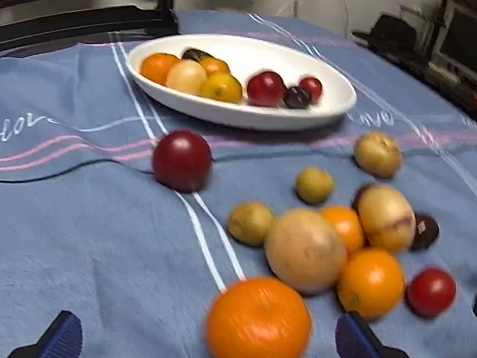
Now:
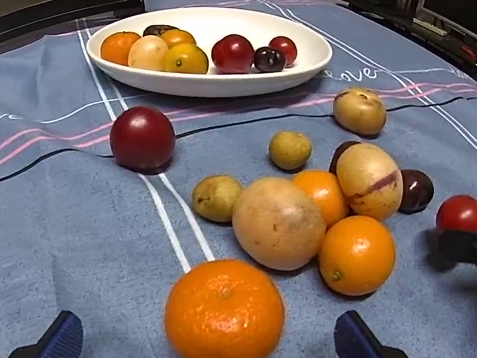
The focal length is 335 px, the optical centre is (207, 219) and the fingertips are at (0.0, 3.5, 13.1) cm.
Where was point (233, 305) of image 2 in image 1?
[273, 316]
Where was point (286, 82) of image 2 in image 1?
[313, 121]
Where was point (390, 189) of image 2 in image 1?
[404, 228]
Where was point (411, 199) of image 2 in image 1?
[419, 240]
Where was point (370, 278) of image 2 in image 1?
[381, 304]
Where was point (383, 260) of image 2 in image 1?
[393, 289]
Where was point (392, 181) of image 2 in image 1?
[407, 221]
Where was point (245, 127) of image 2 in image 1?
[273, 159]
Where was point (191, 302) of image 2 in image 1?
[236, 310]
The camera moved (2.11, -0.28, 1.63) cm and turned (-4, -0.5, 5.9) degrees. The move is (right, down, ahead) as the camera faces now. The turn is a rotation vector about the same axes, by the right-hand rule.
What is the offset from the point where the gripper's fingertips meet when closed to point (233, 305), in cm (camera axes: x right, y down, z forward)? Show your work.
Match in image 1: (273, 316)
Lens distortion: small
Without the rotation = (273, 316) rotated by (4, 0.5, -5.9) degrees = (283, 284)
Parallax in x = 283 - 233 = 50 px
Pixels from centre = 283 - 207 = 76 px
Depth = (focal length × move right - pixels from centre × move ahead) / parallax = (335 × 2.11 - 76 × 1.63) / 50 = (706.85 - 123.88) / 50 = 582.97 / 50 = 11.7 cm
Right of the camera = (x - centre x) × depth / focal length = (233 - 207) × 11.7 / 335 = 0.9 cm
Down from the camera = (y - centre y) × depth / focal length = (305 - 219) × 11.7 / 335 = 3.0 cm
From the fingertips = (right, down, depth) - fingertips = (0.9, 3.0, 11.7) - (0.0, 3.5, 13.1) = (0.9, -0.5, -1.4) cm
Would closing now pinch that exact spot? yes
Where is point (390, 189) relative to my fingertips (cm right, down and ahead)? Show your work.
Match in image 1: (404, 228)
Lens distortion: too large to triangulate
Estimated depth ≈ 13.9 cm
Right of the camera ≈ 8.5 cm
Down from the camera ≈ -1.4 cm
From the fingertips = (right, down, depth) - fingertips = (8.5, -1.4, 13.9) - (0.0, 3.5, 13.1) = (8.5, -4.9, 0.8) cm
Would closing now pinch that exact spot? no
